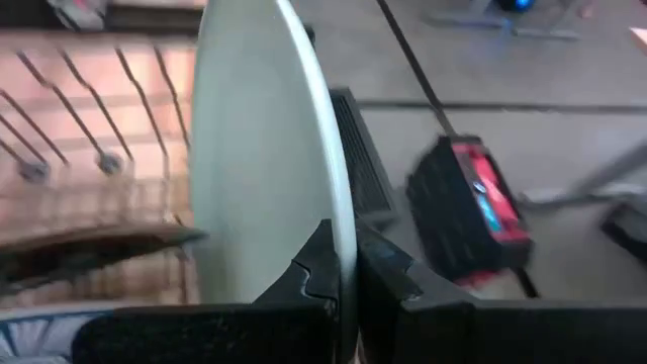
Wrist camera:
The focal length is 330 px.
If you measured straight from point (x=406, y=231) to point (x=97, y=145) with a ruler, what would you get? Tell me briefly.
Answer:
Roughly 48.5 inches.
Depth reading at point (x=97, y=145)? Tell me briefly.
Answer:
Looks like 16.2 inches.
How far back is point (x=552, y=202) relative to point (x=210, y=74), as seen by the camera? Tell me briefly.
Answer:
59.9 inches more distance.
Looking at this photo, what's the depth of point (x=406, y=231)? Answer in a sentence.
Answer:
The depth is 56.1 inches.
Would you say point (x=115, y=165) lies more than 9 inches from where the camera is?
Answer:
Yes
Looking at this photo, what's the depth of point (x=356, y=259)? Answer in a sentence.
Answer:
It's about 3.3 inches away.
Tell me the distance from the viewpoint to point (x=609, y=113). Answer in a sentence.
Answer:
It's roughly 92.7 inches from the lens.
